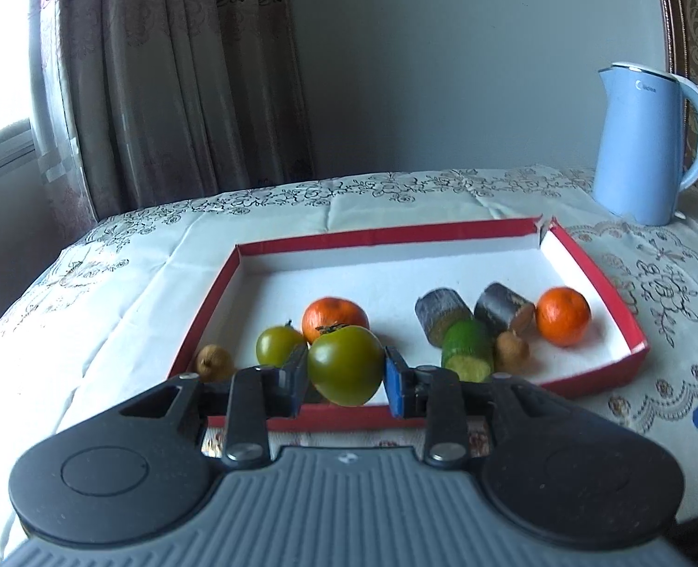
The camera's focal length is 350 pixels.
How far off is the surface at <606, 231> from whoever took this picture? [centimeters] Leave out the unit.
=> 35.0
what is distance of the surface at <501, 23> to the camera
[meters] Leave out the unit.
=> 0.753
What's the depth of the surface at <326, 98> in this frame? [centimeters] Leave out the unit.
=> 111.9
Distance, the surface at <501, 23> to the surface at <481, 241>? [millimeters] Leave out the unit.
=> 919
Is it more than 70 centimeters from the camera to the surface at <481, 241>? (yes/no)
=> no
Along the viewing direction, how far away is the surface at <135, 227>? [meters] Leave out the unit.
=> 0.502
